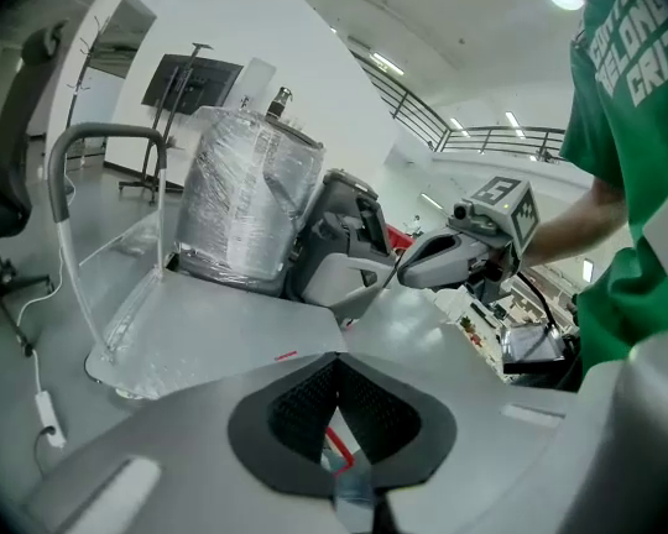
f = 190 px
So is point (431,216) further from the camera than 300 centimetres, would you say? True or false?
True
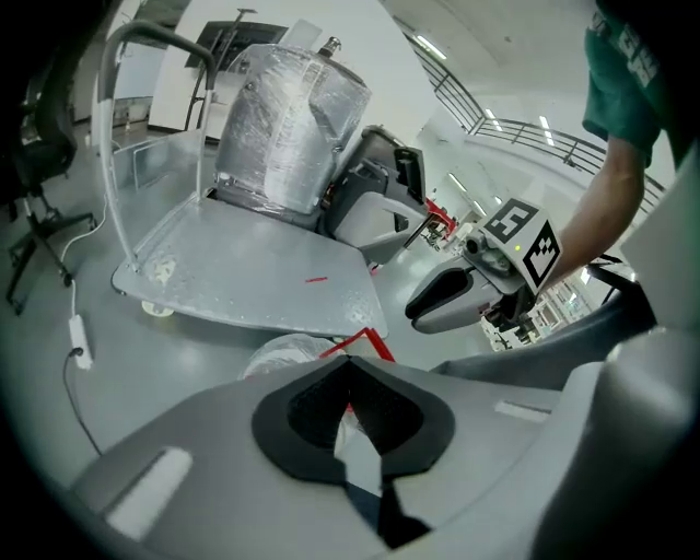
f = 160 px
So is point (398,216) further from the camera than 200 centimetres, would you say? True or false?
False
